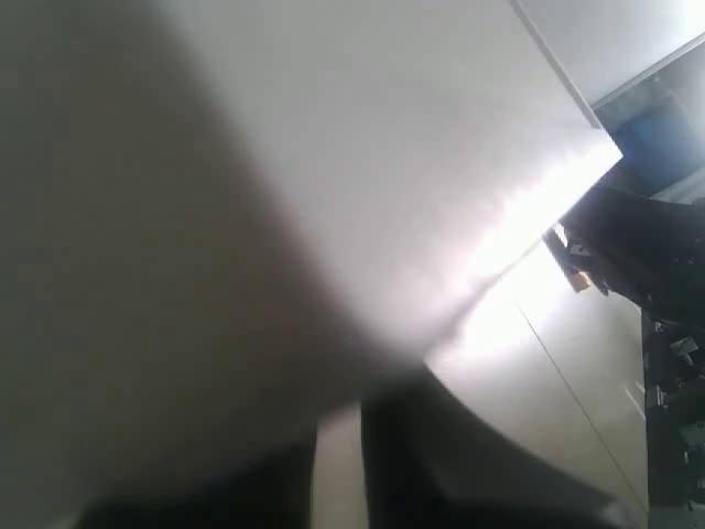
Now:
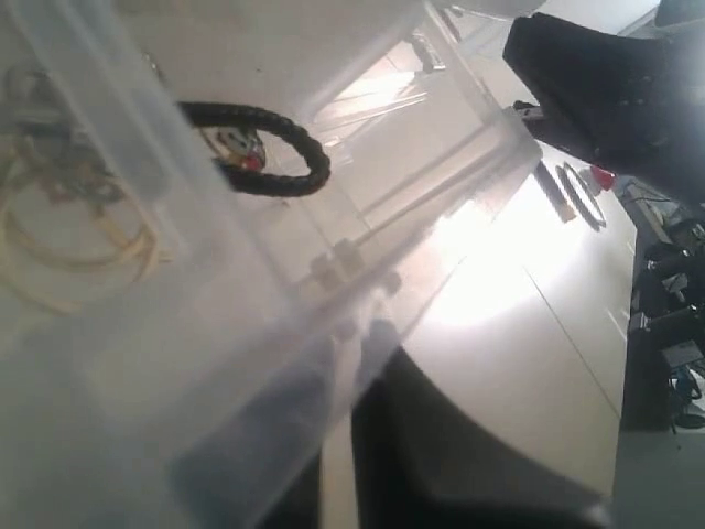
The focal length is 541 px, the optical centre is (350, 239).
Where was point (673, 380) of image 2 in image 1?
[686, 454]
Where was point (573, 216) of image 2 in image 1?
[585, 286]
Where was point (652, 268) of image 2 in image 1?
[660, 331]
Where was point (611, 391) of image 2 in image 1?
[638, 483]
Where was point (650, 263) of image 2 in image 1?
[657, 325]
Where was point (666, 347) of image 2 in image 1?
[685, 426]
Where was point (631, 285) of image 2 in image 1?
[641, 350]
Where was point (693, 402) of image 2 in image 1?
out of view
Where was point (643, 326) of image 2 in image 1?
[661, 403]
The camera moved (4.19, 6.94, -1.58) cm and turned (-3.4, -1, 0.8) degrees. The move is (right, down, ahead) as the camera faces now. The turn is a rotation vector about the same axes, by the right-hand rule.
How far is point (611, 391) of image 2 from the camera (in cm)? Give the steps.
In image 1: (638, 483)
Lens distortion: small
Corrected for the turn = (638, 483) rotated by (3.4, 1, -0.8) degrees = (646, 443)
Shift in y = 443 - 391 = 52 px
Pixels from centre = 443 - 239 = 204 px
Depth = (focal length · move down - pixels from centre · move ahead) / shift = (541 · 6.94 - 204 · (-1.58)) / 52 = (3754.54 - (-322.32)) / 52 = 4076.86 / 52 = 78.4 cm
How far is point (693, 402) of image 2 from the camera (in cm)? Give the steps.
In image 1: out of view, so can't triangulate
Estimated depth ≈ 116.9 cm
